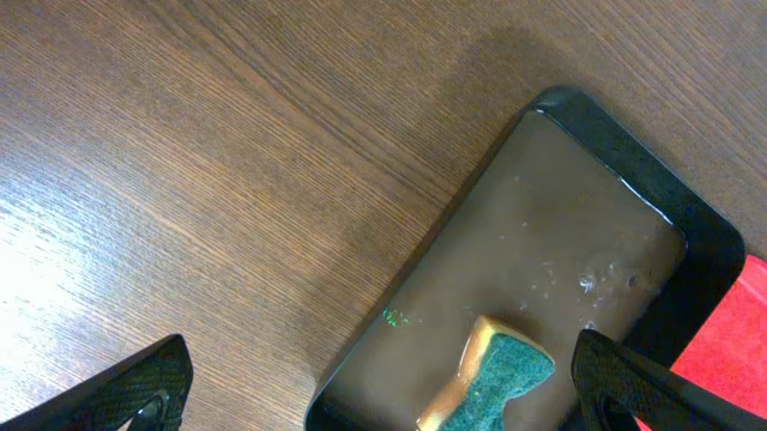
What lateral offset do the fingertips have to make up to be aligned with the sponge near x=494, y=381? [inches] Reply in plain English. Around 2.9 inches right.
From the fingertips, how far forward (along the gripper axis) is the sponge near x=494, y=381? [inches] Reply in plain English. 4.3 inches from the fingertips.
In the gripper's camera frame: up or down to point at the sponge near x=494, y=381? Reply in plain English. It has to go down to point at the sponge near x=494, y=381.
